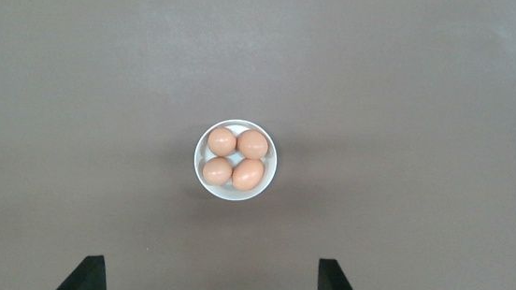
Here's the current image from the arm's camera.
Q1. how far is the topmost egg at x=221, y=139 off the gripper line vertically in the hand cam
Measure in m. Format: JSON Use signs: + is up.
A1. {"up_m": 0.011}

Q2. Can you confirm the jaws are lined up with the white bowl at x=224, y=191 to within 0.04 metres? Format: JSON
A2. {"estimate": false}

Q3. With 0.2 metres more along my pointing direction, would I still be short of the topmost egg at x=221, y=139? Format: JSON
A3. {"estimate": true}

